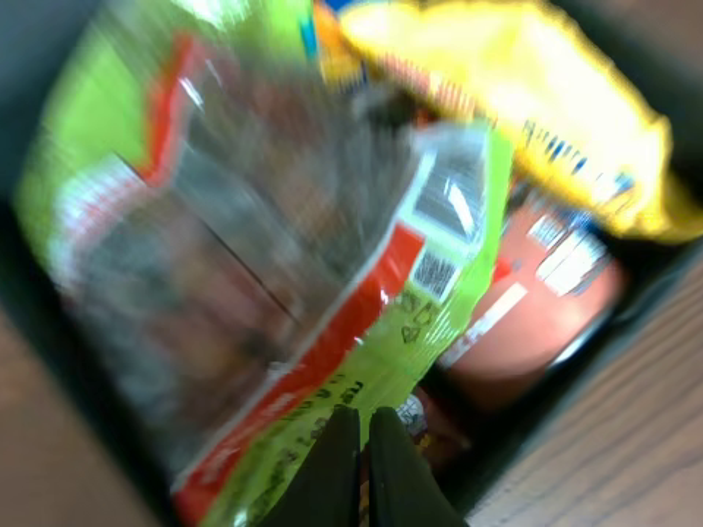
Input: From where this photo was taken, how far away is the surface at (x=519, y=207)?
Output: About 13.5 centimetres
Input: Estimate the distance between the camera and the surface at (x=385, y=78).
Output: About 15.0 centimetres
Input: What is the distance between the camera and the surface at (x=592, y=221)?
Output: About 13.6 centimetres
